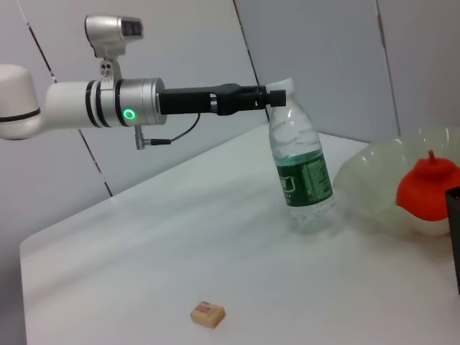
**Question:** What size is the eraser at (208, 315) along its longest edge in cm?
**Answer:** 3.6 cm

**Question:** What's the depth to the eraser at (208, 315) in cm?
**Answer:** 46.7 cm

